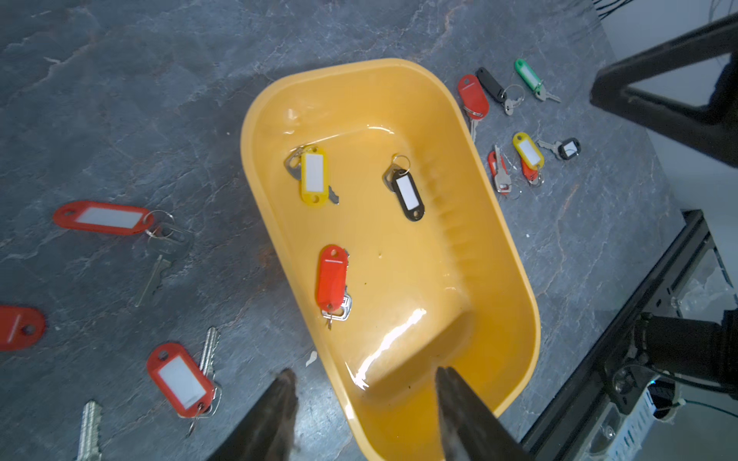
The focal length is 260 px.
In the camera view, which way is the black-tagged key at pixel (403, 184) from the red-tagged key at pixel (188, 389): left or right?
right

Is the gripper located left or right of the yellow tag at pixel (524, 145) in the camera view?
left

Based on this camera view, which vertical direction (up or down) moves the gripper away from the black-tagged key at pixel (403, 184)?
down

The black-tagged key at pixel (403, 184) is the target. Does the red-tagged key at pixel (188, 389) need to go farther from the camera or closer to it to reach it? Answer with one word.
farther

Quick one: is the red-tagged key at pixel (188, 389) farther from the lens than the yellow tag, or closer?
closer

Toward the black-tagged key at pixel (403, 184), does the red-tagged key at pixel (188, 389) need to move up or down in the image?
up

